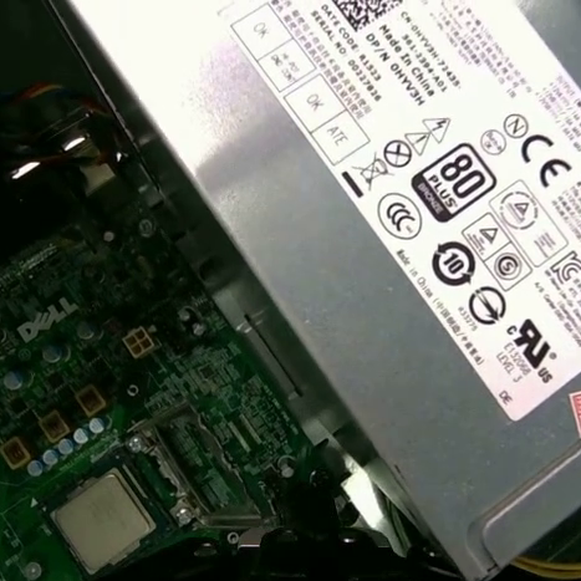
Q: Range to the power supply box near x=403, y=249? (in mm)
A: 77 mm
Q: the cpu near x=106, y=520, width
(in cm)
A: 3.3 cm
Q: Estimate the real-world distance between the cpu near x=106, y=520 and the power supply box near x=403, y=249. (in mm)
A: 180 mm
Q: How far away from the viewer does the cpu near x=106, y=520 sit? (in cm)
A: 20.0 cm
